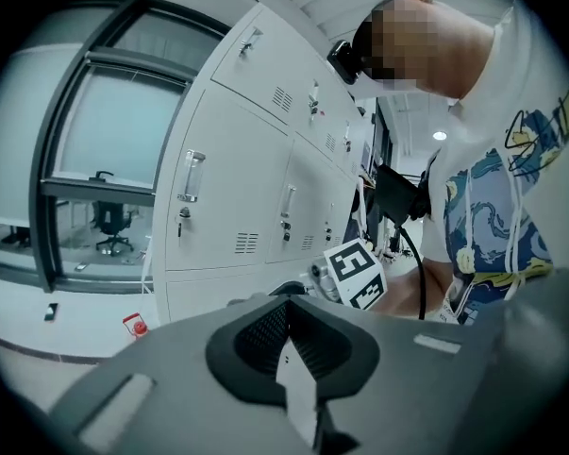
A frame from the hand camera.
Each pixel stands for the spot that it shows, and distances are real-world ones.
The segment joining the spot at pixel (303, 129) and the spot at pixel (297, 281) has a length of 47 cm.
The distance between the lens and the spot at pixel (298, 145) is 43 cm.
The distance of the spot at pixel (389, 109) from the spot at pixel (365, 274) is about 485 cm.
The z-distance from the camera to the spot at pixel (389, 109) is 259 cm.
